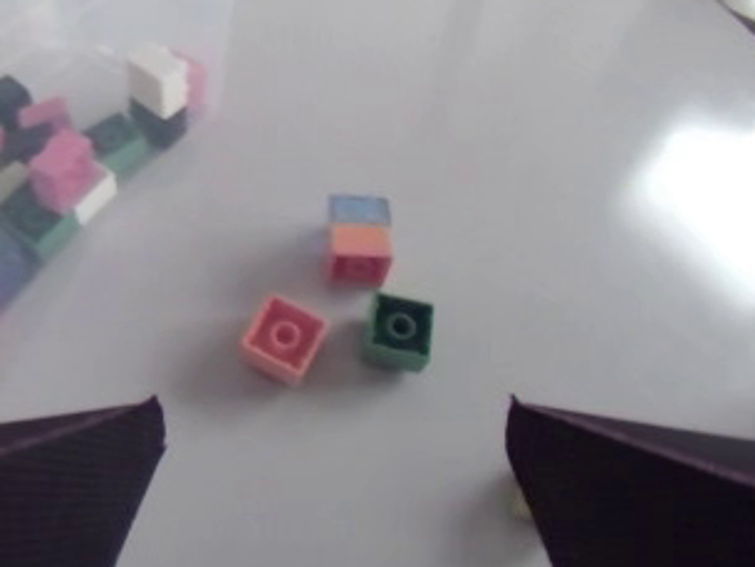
closer: the worktop or the red-orange brick seen at (x=283, y=335): the red-orange brick
true width of the red-orange brick seen at (x=283, y=335): 1.4 in
the dark green brick seen at (x=399, y=328) observed depth: 11.1 in
